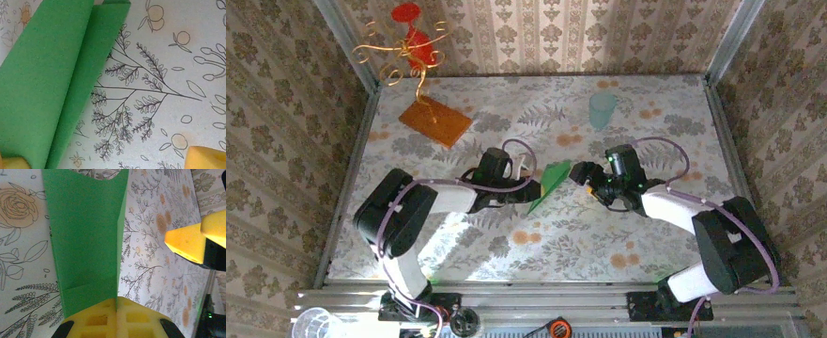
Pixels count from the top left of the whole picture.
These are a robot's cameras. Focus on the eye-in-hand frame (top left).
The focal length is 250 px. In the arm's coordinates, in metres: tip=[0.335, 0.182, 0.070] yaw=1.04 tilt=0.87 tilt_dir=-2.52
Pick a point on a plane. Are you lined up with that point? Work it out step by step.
Plane: pixel (53, 86)
Spot straight below the gripper: (171, 123)
Gap right in the picture ~ -0.064 m
Gap up in the picture ~ 0.016 m
Picture right, in the arm's axes = (cos(yaw), sin(yaw)) = (cos(1.04), sin(1.04)) = (0.506, 0.862)
Picture up, in the arm's axes = (-sin(yaw), cos(yaw)) = (-0.862, 0.506)
Move = gap right * picture right + gap up * picture up = -0.064 * (0.506, 0.862) + 0.016 * (-0.862, 0.506) = (-0.046, -0.047) m
New position = tip + move = (0.335, 0.182) + (-0.046, -0.047) = (0.289, 0.135) m
Length of the move = sqrt((-0.046)**2 + (-0.047)**2) = 0.066 m
Lined up (within 0.02 m)? 0.066 >= 0.02, so no
